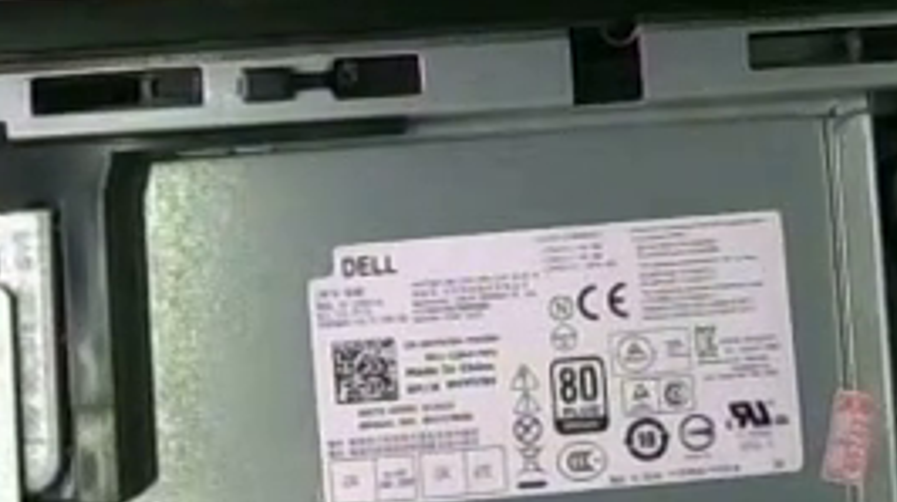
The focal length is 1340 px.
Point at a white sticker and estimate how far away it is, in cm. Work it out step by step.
Location: (618, 355)
Endpoints: (318, 382), (792, 340)
Apparent size = √((792 − 318)² + (382 − 340)²) = 476 px
Actual size ≈ 7.7 cm
Depth = focal length × actual size / apparent size = 1340 × 7.7 / 476 = 21.7 cm
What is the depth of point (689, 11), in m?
0.208
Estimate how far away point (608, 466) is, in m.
0.215
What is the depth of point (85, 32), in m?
0.205
